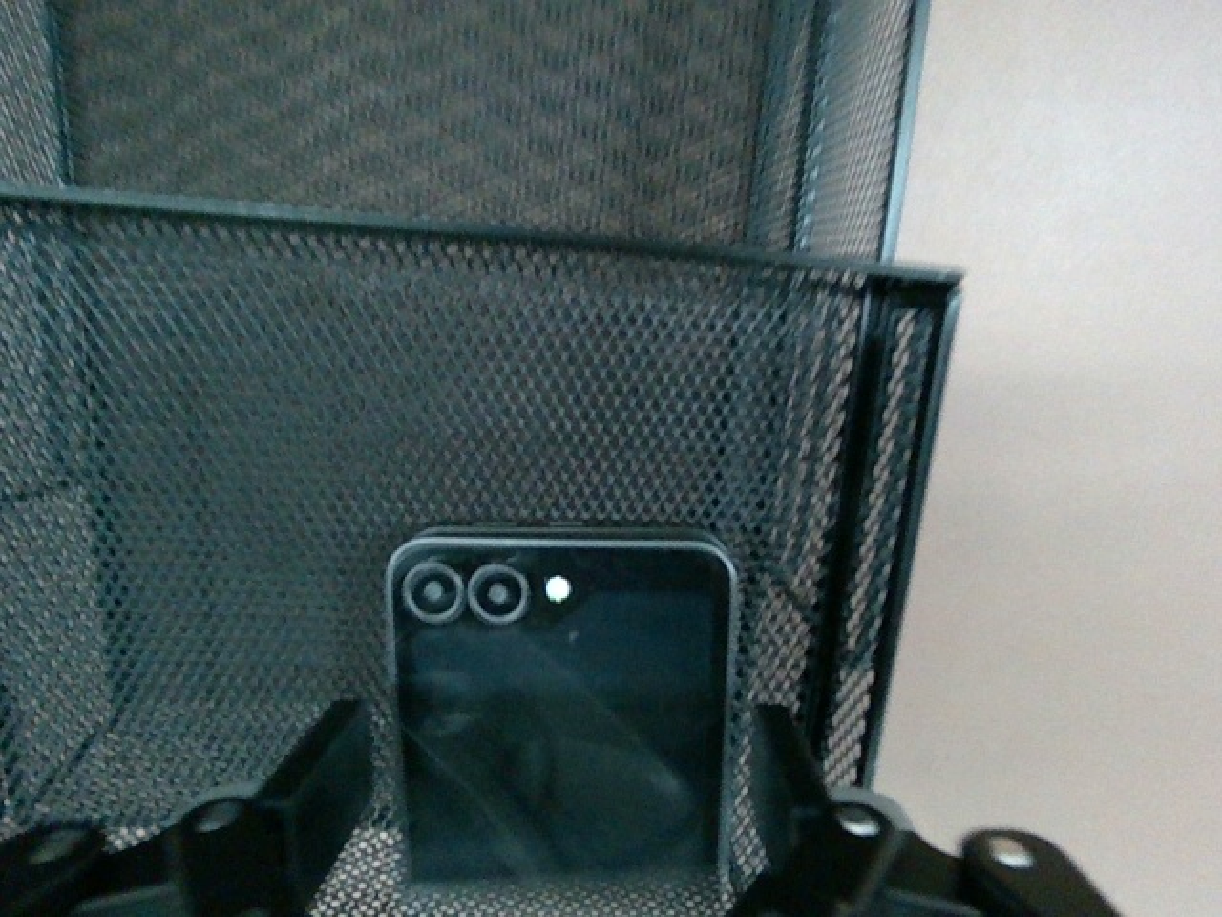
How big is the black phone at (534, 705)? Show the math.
Real size ~ 7.1 cm
Edges: (398, 705), (726, 705)
Size in the image = 726 - 398 = 328 px
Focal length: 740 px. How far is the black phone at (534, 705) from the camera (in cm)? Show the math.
Depth = focal length * real size / size in the image = 740 * 7.1 / 328 = 16.0 cm
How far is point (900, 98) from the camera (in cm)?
15.2
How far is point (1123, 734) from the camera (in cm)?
34.2
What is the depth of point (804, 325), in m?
0.183
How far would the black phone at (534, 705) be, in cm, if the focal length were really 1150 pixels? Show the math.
Depth = focal length * real size / size in the image = 1150 * 7.1 / 328 = 24.9 cm
